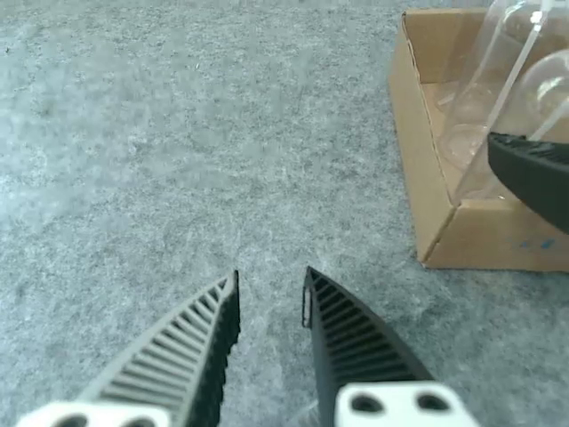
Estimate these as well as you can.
Of the box at (427, 187) and the point at (221, 299), the one in front from the camera's view is the point at (221, 299).
For the point at (446, 60) versus the point at (100, 296), closer to the camera is the point at (100, 296).
Seen from the camera, the point at (358, 266) lies at a depth of 194 millimeters.
The camera is separated from the point at (439, 332) by 176 millimeters.
Along the camera's viewing axis, the point at (166, 340) is 94 millimeters out.
